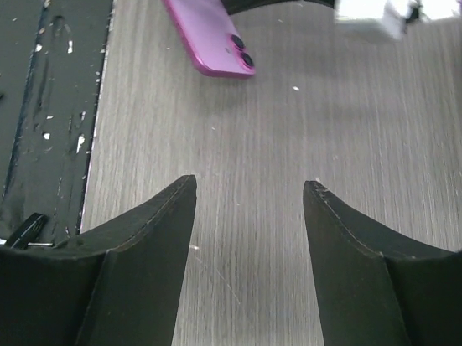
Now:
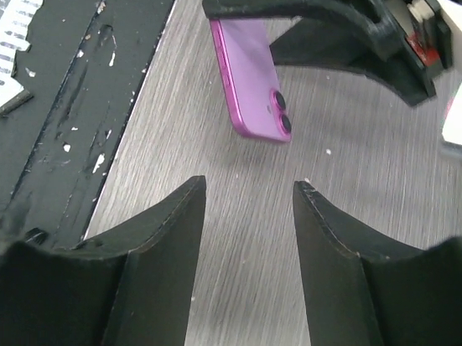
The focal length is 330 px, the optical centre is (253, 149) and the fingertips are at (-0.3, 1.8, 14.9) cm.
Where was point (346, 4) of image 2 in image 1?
out of view
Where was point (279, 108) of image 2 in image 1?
[238, 48]
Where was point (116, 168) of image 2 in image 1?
[98, 145]
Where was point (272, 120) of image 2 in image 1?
[233, 59]
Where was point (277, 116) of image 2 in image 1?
[237, 55]
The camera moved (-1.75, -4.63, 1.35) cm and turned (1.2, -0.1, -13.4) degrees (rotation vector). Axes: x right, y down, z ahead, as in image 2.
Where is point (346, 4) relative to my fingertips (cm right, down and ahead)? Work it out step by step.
Same point in image 1: out of view, so can't triangulate
Depth ≈ 14.6 cm
Right of the camera = (x − centre x) × depth ÷ focal length = (346 − 253) × 14.6 ÷ 330 = 4.1 cm
Down from the camera = (y − centre y) × depth ÷ focal length = (4 − 149) × 14.6 ÷ 330 = -6.4 cm
From the fingertips = (right, down, depth) − fingertips = (4.1, -6.4, 14.6) − (-0.3, 1.8, 14.9) = (4.4, -8.2, -0.3) cm
Between the fingers? no
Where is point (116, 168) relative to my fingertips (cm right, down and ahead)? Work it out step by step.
Same point in image 1: (98, 145)
Lens distortion: small
With the camera's turn undone = (98, 145) rotated by (-1.2, 0.1, 13.4) degrees = (103, 116)
Shift in y = 116 − 168 = -52 px
Pixels from centre = 116 − 149 = -33 px
Depth = (focal length × move down − pixels from centre × move ahead) ÷ shift = (330 × (-4.63) − (-33) × 1.35) ÷ (-52) = (-1527.9 − (-44.55)) ÷ (-52) = -1483.35 ÷ (-52) = 28.5 cm
Right of the camera = (x − centre x) × depth ÷ focal length = (116 − 253) × 28.5 ÷ 330 = -11.8 cm
Down from the camera = (y − centre y) × depth ÷ focal length = (168 − 149) × 28.5 ÷ 330 = 1.6 cm
From the fingertips = (right, down, depth) − fingertips = (-11.8, 1.6, 28.5) − (-0.3, 1.8, 14.9) = (-11.5, -0.2, 13.6) cm
Between the fingers? no
